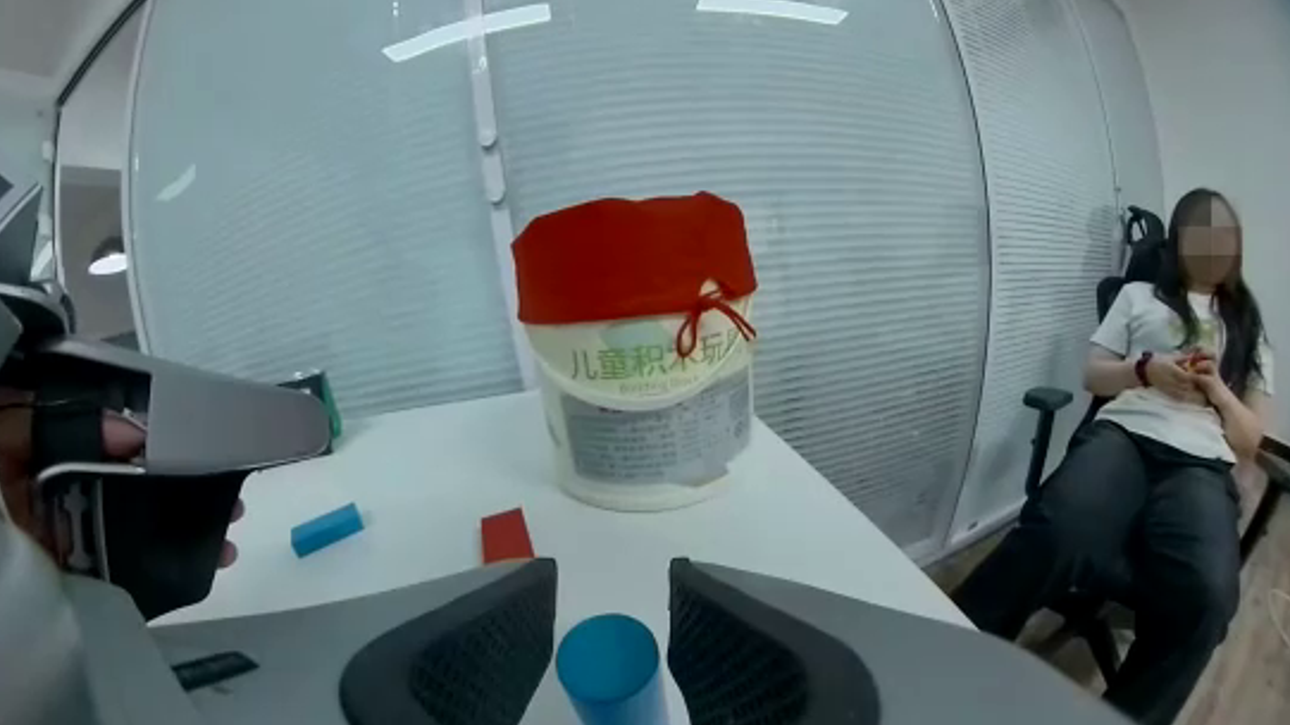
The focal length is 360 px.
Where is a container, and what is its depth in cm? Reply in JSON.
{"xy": [633, 399], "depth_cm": 20.7}
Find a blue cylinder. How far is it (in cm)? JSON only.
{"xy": [618, 699], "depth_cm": 6.8}
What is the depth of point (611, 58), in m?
0.477
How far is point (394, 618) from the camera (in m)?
0.061
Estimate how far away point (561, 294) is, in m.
0.204
